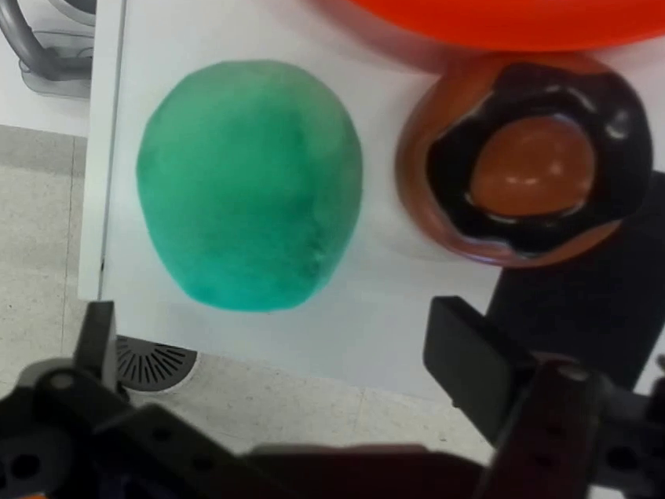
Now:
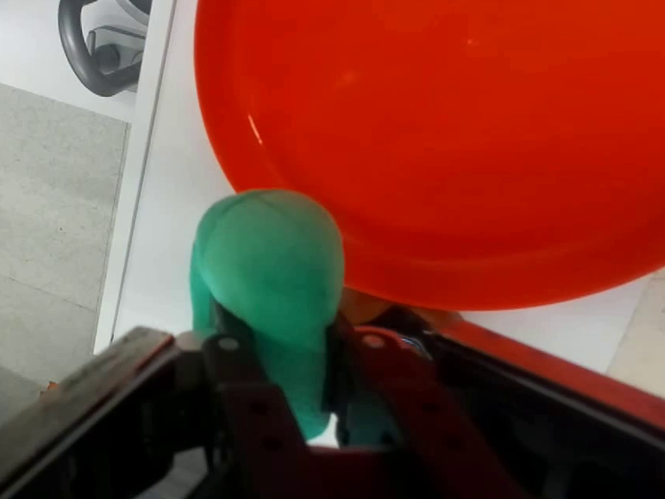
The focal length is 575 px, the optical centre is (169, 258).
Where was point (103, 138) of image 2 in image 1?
[48, 200]
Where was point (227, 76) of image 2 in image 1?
out of view
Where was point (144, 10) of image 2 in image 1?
[83, 7]
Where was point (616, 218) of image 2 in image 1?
out of view
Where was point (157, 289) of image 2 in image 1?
hidden
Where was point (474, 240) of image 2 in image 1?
out of view
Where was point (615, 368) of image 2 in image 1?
out of view
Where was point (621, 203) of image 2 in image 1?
out of view
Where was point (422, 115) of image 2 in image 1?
out of view
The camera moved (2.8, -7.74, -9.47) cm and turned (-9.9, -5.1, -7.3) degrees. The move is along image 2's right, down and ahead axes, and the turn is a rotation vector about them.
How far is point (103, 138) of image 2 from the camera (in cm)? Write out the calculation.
Same point in image 1: (48, 200)
Lens distortion: small
Corrected for the turn = (48, 200) rotated by (9.9, 5.1, 7.3) degrees = (112, 86)
Parallax in y = 86 − 138 = -52 px
Pixels from centre = 86 − 258 = -172 px
Depth = (focal length × move down − pixels from centre × move ahead) / parallax = (575 × (-7.74) − (-172) × (-9.47)) / (-52) = (-4450.5 − 1628.84) / (-52) = -6079.34 / (-52) = 116.9 cm
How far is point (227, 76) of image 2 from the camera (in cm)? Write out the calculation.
Same point in image 1: out of view, so can't triangulate
Depth ≈ 21.8 cm
